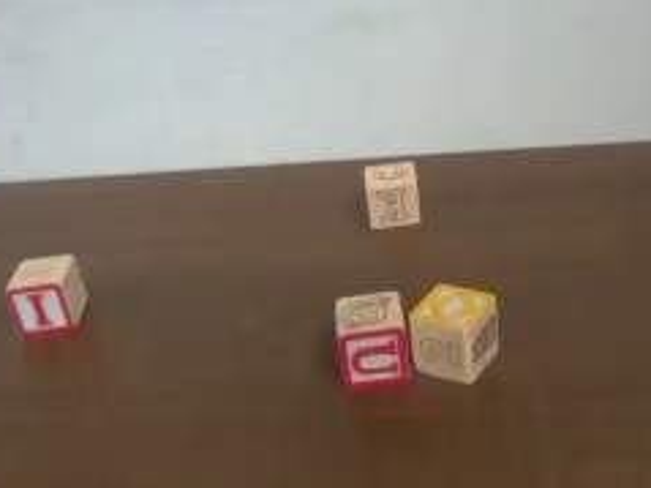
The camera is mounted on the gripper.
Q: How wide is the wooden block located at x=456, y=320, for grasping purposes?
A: I'd put it at 3.9 centimeters.
